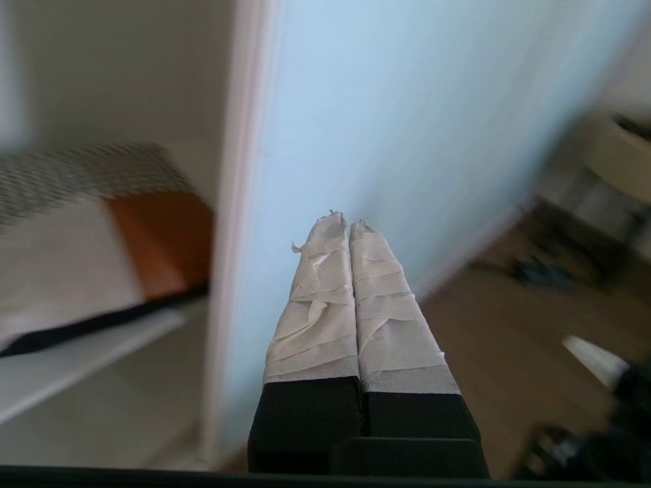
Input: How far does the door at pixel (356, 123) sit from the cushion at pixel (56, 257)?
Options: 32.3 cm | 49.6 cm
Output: 49.6 cm
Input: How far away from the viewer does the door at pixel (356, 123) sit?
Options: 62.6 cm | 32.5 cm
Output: 62.6 cm
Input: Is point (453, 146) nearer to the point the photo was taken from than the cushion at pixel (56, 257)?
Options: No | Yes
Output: No
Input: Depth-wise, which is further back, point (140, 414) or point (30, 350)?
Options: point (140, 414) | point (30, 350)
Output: point (140, 414)
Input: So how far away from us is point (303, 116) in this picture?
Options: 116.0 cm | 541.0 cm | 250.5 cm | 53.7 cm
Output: 53.7 cm
